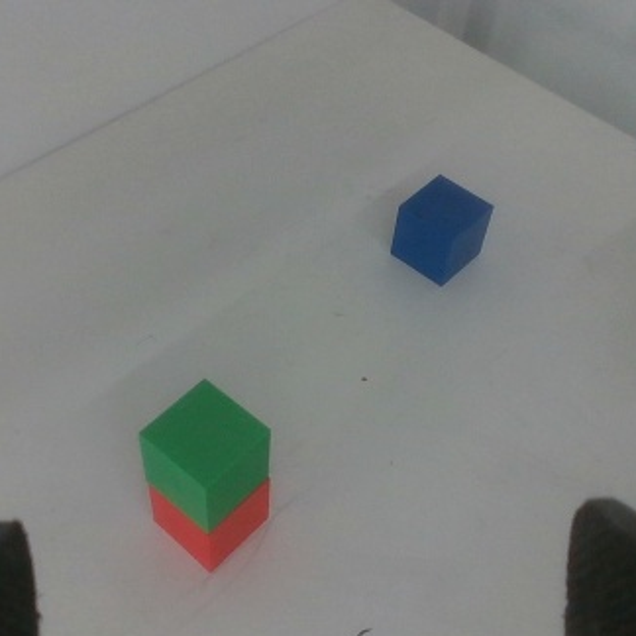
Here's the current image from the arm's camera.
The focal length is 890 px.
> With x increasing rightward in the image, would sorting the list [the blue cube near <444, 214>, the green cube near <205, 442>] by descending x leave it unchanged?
yes
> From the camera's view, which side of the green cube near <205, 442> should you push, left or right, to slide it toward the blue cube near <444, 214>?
left
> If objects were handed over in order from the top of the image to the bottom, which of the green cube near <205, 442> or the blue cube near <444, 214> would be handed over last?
the green cube
